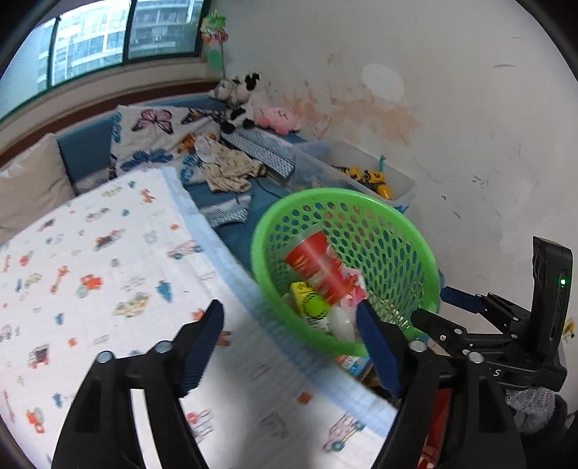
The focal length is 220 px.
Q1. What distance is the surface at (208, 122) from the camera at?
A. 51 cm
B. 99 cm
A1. B

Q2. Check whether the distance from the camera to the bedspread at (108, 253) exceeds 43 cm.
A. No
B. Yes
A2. A

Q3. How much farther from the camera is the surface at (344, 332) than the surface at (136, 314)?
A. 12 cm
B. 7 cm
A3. A

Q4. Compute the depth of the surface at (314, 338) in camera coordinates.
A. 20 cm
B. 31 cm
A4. A

